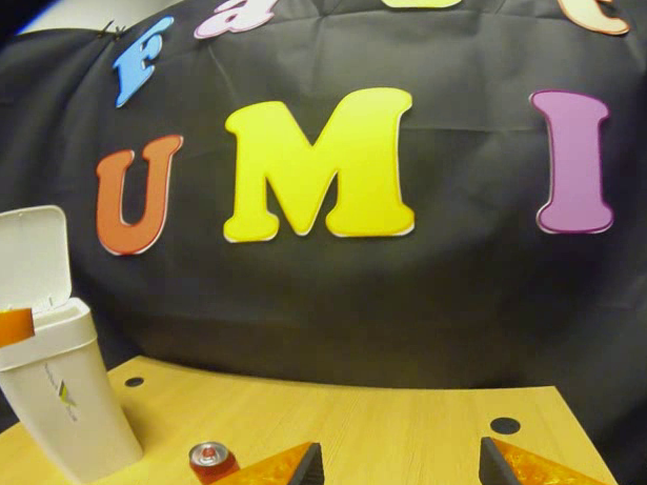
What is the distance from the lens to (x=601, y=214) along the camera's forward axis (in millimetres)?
430

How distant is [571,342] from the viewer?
0.471 metres

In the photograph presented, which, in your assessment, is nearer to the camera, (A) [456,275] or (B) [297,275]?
(A) [456,275]

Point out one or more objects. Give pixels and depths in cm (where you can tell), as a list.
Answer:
- white bin [64,402]
- pop can [211,459]: 29.5 cm
- tabletop [422,433]: 44.4 cm

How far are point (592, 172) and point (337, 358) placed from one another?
0.614 metres

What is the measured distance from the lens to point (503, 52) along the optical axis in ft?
1.675

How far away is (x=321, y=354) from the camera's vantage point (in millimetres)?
619

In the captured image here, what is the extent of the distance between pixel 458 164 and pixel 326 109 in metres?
0.259

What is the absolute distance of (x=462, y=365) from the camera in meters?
0.549

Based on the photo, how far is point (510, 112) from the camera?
19.07 inches

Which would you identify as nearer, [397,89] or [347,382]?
[397,89]

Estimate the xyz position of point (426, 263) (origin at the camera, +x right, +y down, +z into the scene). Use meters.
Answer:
(0.167, 0.037, 0.531)

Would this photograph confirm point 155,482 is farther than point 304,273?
No

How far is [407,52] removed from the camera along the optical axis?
0.558m

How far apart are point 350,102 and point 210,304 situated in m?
0.507

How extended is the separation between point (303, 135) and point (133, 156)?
1.425ft

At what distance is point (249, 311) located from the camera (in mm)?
637

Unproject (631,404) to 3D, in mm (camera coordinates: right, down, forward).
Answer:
(646, 373, 411)
